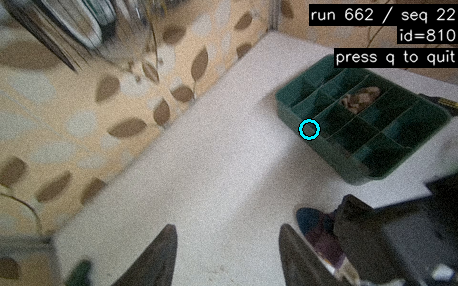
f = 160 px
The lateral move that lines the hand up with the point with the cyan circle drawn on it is 0.206 meters right.
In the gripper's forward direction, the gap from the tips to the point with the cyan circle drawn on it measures 0.304 meters.
